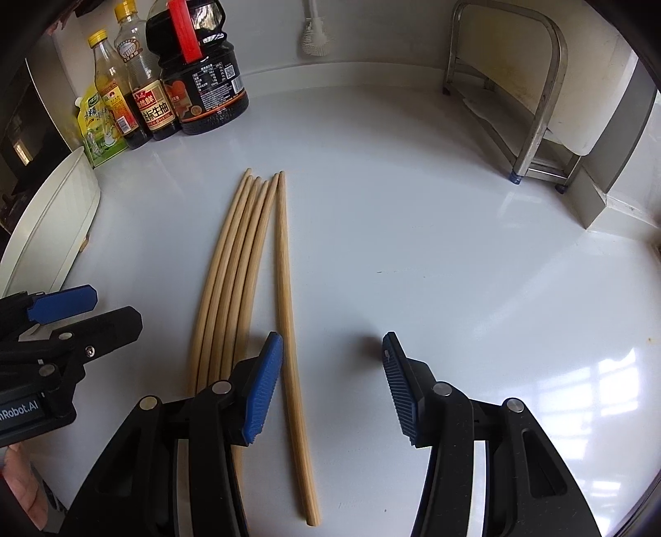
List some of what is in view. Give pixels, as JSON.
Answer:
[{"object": "white counter", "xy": [599, 384]}]

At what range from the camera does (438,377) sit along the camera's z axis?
0.379ft

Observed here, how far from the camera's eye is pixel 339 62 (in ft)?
0.838

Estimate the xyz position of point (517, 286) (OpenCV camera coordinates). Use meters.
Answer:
(0.121, 0.004, 0.133)

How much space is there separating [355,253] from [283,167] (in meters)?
0.108

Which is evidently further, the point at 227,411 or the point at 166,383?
the point at 166,383

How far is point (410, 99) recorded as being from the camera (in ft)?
0.844

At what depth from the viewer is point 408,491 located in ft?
0.291

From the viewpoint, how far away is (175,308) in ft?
0.474

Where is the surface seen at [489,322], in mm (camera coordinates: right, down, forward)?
(91, 24, 125)

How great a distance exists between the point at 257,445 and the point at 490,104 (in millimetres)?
404

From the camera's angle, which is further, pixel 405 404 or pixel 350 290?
pixel 350 290

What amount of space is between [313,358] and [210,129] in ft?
0.999

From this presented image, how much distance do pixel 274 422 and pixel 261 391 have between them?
4.1cm

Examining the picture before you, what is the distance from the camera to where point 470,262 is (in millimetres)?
144

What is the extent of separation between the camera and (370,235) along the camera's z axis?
0.158 metres

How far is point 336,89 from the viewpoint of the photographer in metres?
0.283

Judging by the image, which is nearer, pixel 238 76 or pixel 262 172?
pixel 262 172
